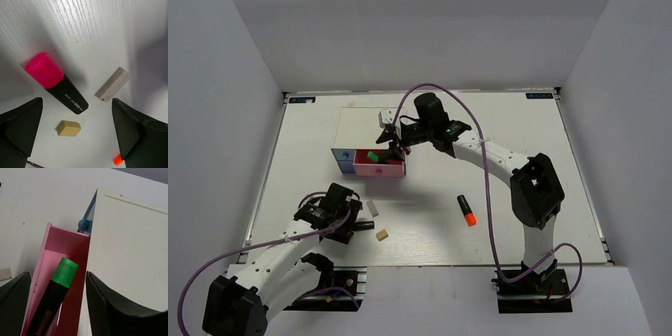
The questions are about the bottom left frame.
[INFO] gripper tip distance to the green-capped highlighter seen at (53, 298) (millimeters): 74
